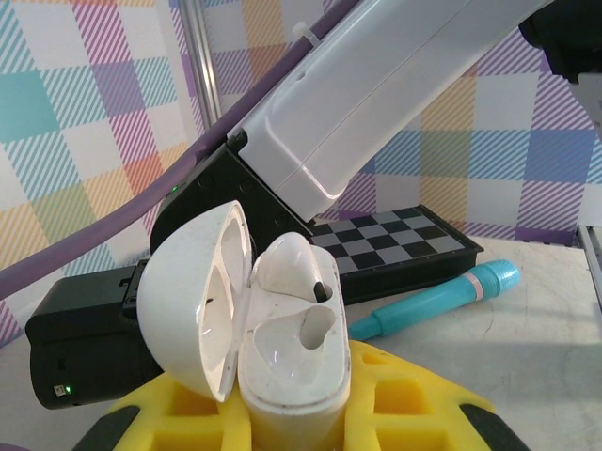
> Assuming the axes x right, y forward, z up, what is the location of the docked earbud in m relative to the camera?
-0.002, 0.080, -0.009
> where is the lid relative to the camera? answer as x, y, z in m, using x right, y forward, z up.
-0.017, 0.061, -0.011
